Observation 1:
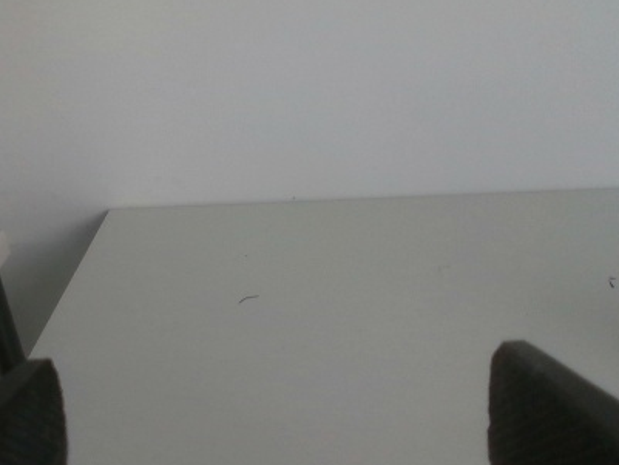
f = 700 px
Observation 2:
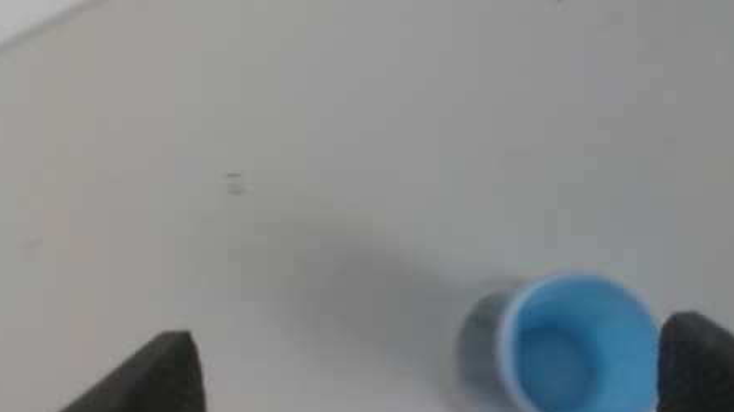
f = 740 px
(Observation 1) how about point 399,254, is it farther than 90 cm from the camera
no
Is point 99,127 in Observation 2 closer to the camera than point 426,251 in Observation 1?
yes
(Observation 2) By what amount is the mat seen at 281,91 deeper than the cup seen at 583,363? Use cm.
roughly 8.1 cm
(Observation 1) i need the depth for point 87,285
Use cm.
roughly 55.7 cm
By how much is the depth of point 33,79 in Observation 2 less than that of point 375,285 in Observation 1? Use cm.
7.3 cm
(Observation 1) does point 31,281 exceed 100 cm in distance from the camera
no
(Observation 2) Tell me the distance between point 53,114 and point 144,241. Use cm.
roughly 10.0 cm
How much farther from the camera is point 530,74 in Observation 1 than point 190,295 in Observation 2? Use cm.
18.8 cm
